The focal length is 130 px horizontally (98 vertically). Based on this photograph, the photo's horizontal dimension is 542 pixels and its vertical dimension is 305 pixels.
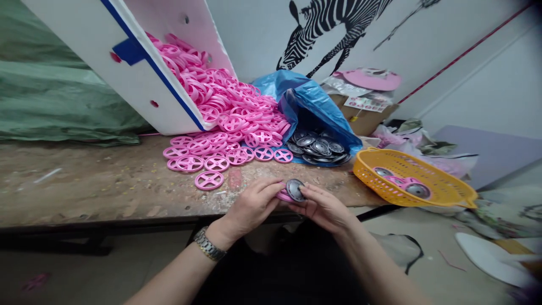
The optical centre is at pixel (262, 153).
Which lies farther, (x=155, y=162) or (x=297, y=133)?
(x=297, y=133)

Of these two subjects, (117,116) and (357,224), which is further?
(117,116)

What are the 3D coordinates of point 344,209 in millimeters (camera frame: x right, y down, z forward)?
(139, 126, 229)

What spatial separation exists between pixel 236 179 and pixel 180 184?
13.2cm

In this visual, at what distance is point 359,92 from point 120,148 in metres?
1.277

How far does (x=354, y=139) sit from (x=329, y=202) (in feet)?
1.112

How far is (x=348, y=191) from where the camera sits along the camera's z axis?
0.373 m

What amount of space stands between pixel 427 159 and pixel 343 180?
3.303 feet

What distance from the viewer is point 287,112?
1.483 feet

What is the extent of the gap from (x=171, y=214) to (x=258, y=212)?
175 mm

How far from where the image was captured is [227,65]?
566mm

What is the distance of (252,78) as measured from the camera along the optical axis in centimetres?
107.4

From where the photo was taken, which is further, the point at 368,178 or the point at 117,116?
the point at 117,116

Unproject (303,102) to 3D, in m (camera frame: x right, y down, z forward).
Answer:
(0.126, -0.216, 0.422)

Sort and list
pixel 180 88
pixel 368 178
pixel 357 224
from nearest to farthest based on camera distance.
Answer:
pixel 357 224
pixel 180 88
pixel 368 178

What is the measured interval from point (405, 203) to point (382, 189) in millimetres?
52

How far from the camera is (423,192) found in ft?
1.188

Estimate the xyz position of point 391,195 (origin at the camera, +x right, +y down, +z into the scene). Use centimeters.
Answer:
(30.9, 13.2, 32.4)

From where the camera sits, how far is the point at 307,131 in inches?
21.88

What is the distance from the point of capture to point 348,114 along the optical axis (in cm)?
98.4

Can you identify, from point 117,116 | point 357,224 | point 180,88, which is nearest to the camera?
point 357,224

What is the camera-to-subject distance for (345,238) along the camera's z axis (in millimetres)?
221

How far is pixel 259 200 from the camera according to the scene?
8.38 inches
